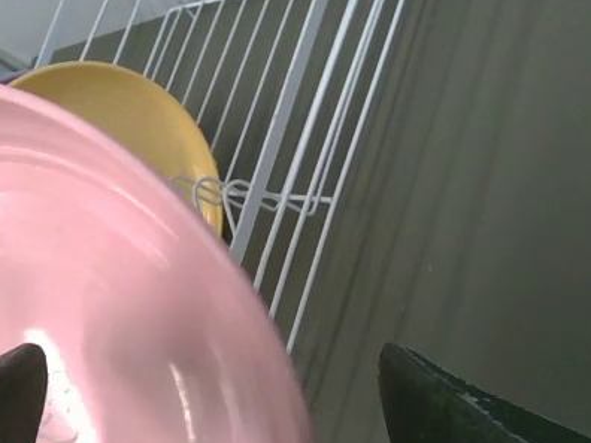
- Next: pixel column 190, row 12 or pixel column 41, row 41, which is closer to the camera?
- Going with pixel column 190, row 12.
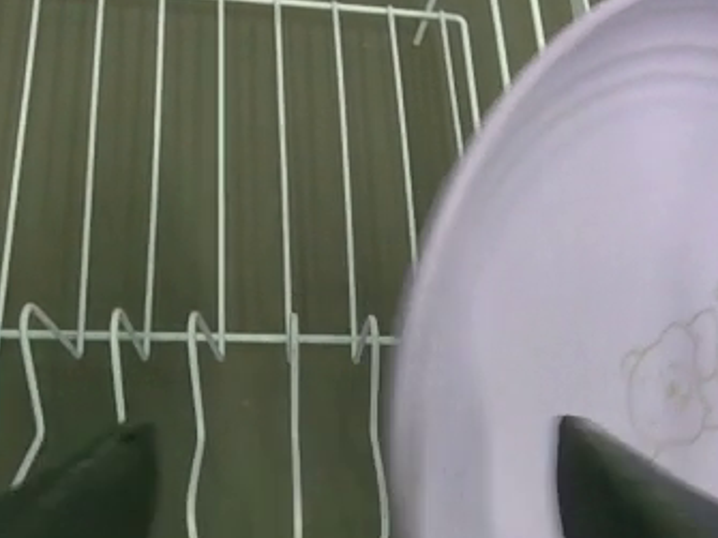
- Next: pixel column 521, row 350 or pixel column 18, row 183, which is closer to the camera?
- Going with pixel column 521, row 350.
